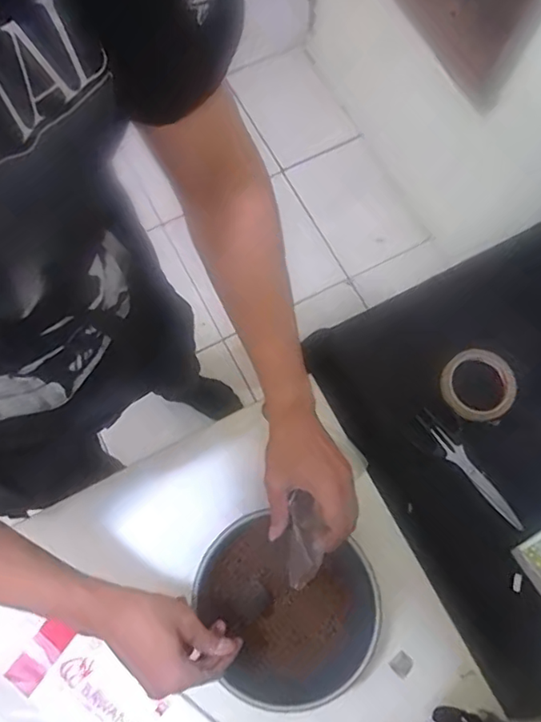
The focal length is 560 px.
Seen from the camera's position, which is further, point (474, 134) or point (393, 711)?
point (474, 134)

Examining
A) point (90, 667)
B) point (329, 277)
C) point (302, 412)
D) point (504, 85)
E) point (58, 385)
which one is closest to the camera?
point (58, 385)

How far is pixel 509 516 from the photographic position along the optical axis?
27.96 inches

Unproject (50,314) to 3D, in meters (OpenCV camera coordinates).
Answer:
(-0.156, -0.033, 0.396)

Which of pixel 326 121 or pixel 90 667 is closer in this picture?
pixel 90 667

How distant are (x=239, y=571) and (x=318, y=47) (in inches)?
60.21

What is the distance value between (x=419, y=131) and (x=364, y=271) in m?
0.39

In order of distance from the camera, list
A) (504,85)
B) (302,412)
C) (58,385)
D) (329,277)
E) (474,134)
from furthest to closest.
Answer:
(329,277) → (474,134) → (504,85) → (302,412) → (58,385)

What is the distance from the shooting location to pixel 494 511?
715mm

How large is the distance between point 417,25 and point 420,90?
0.14 metres

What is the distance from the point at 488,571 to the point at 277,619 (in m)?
0.28

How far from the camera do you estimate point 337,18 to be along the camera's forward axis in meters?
1.53

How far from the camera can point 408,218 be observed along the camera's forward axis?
1553mm

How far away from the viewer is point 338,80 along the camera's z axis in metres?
1.61

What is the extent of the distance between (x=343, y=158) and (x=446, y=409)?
1131 millimetres

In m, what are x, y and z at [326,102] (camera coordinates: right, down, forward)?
(0.164, -0.762, 1.641)

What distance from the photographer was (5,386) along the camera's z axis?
0.42 meters

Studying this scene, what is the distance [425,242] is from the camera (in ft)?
5.01

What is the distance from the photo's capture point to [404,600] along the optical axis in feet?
2.27

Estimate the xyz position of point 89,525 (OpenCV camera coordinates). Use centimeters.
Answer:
(-22.6, 20.5, 69.5)

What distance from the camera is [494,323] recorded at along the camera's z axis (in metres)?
0.95

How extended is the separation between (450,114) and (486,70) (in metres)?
0.14

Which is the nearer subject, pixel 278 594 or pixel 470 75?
pixel 278 594
